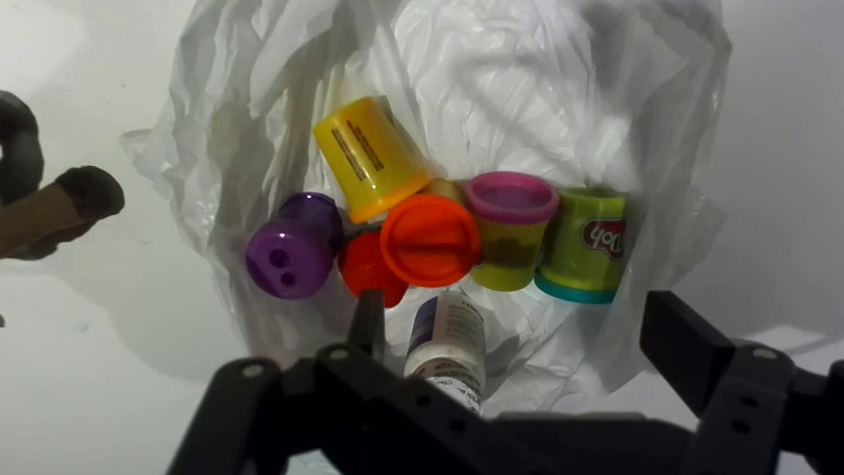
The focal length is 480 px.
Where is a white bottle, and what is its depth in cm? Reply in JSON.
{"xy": [455, 336], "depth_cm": 27.2}
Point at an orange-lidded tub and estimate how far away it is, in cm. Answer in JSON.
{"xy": [430, 240], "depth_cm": 25.0}
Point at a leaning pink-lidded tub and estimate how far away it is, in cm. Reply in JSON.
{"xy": [510, 243], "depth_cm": 25.4}
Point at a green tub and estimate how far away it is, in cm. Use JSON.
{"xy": [581, 248], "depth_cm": 25.6}
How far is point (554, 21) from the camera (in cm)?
24.8
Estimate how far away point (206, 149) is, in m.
0.228
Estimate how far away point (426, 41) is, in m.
0.259
